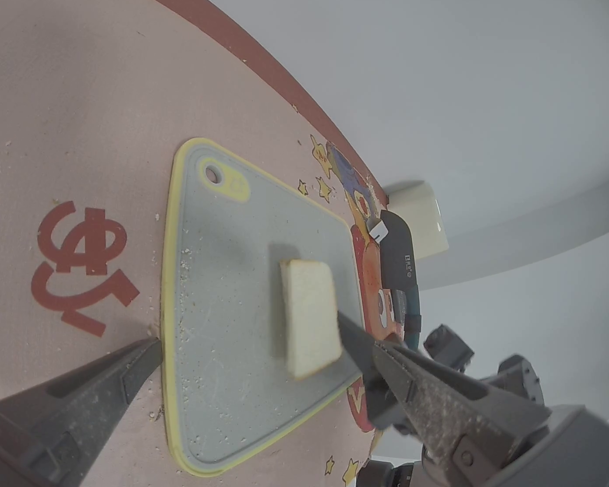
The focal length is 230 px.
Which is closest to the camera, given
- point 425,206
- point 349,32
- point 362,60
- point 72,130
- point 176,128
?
point 72,130

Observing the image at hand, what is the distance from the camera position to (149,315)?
8.4 cm

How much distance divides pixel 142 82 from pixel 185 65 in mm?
55

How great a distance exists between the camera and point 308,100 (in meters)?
0.358

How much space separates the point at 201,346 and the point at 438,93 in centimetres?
56.7

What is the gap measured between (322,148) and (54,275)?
350 mm

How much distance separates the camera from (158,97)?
0.109 meters

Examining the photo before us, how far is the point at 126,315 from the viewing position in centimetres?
7.5

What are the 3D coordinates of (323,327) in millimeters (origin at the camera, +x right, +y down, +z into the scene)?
(14, 58, 155)

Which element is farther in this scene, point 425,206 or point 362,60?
point 425,206

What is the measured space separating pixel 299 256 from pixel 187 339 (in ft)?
0.389

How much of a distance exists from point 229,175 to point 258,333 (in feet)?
0.348

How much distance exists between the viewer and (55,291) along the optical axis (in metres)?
0.052

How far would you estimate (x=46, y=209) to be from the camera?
2.07 inches

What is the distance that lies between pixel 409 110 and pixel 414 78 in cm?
8.5

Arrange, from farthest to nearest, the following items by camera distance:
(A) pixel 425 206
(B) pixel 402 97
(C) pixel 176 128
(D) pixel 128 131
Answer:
(A) pixel 425 206, (B) pixel 402 97, (C) pixel 176 128, (D) pixel 128 131

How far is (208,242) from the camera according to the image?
0.392 feet

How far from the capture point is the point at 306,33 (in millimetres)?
265

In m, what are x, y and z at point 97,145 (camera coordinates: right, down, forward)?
(-0.095, -0.047, 0.074)

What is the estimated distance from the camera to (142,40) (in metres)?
0.101

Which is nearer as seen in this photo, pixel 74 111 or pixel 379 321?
pixel 74 111

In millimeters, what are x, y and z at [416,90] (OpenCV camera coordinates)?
(233, -293, 388)

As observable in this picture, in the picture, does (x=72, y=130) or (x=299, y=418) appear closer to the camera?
(x=72, y=130)
